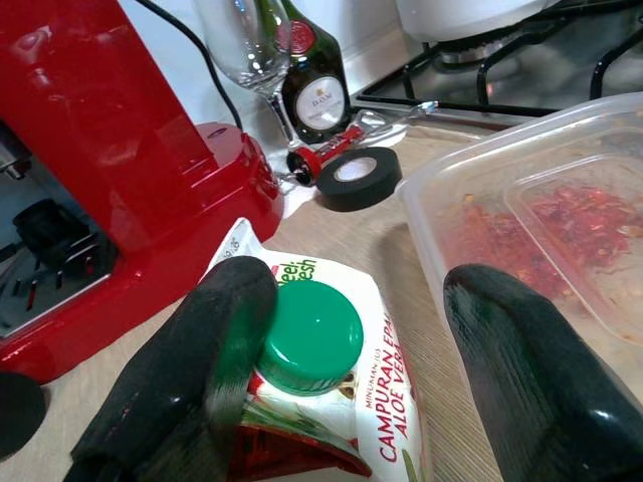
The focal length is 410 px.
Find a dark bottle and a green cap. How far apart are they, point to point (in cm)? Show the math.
Dark bottle: pixel (315, 92), depth ≈ 42.5 cm
Green cap: pixel (315, 335), depth ≈ 9.8 cm
Offset in the image plane ≈ 18.1 cm
Depth offset = 42.5 - 9.8 = 32.7 cm
Distance = √(offset in the image plane² + depth offset²) = √(18.1² + 32.7²) = 37.4 cm
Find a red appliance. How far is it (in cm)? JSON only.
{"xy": [162, 183], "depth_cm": 28.7}
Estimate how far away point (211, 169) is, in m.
0.32
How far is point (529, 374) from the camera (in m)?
0.06
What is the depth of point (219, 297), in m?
0.08
